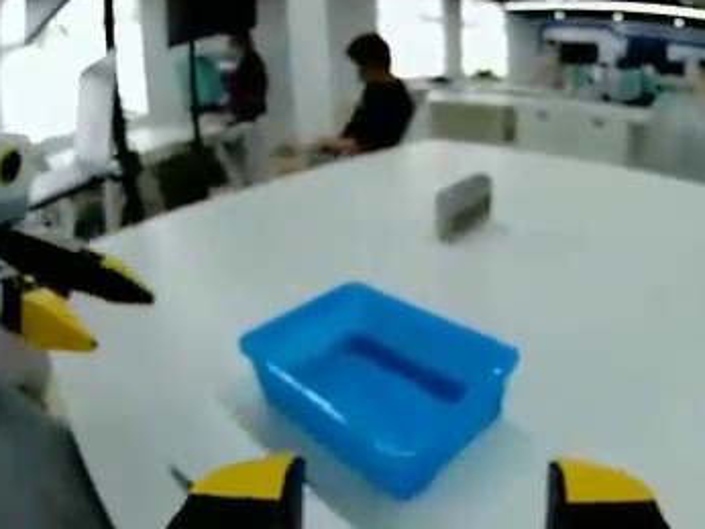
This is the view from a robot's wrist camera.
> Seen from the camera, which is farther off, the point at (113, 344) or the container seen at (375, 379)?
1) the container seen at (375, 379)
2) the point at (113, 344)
2
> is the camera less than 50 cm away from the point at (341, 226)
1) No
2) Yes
1
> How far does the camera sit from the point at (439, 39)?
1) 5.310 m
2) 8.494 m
1
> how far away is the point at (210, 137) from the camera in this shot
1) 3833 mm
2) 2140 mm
2
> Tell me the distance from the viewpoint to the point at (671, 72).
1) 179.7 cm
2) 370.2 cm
2
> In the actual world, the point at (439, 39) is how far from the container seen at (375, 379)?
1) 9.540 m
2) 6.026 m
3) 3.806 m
2
